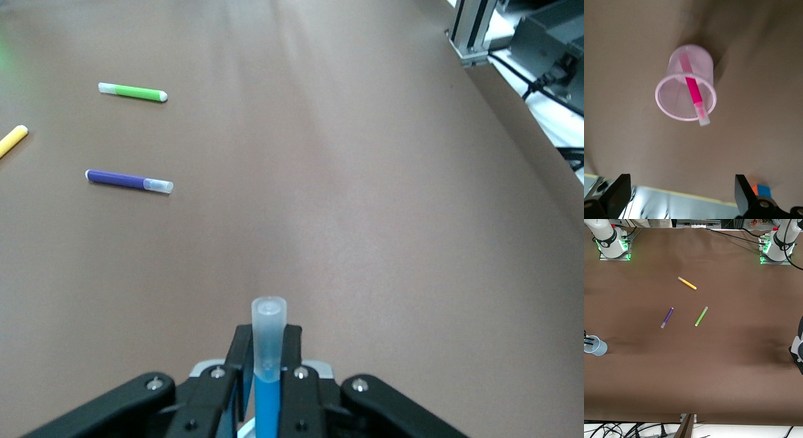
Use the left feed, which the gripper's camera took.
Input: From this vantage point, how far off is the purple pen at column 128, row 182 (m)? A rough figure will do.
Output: 0.46
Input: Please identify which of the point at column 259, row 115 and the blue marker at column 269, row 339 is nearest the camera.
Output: blue marker at column 269, row 339
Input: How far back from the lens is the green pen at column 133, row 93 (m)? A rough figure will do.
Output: 0.57
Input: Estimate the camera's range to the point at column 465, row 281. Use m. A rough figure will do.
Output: 0.35
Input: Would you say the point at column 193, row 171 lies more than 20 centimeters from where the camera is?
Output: Yes
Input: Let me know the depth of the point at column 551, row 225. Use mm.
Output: 370
